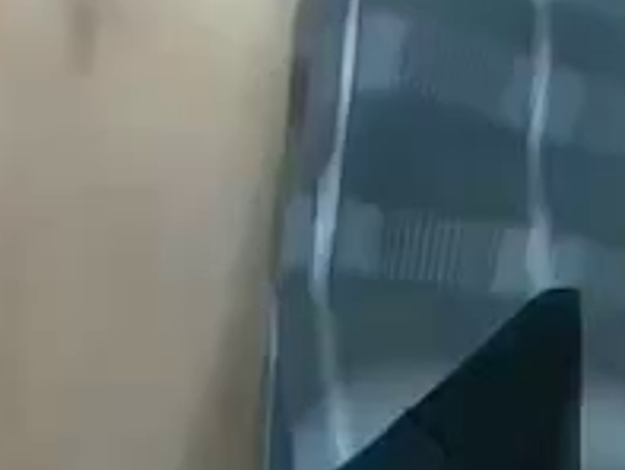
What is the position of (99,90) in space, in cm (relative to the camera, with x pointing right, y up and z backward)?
(-3.8, 2.7, -20.7)

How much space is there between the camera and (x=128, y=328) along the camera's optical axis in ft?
0.60

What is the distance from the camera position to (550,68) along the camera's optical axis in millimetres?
194

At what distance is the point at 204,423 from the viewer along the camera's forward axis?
17.6cm

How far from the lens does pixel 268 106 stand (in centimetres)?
20.4

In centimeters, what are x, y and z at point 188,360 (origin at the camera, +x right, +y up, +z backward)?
(-1.9, -2.0, -18.1)

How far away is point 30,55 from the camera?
210 mm

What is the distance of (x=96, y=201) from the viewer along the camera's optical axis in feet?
0.64

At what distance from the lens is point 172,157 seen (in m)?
0.20

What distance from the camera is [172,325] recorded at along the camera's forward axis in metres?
0.18

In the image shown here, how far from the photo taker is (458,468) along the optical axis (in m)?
0.07

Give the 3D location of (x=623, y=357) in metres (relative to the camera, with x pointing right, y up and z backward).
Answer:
(0.050, -0.020, -0.162)
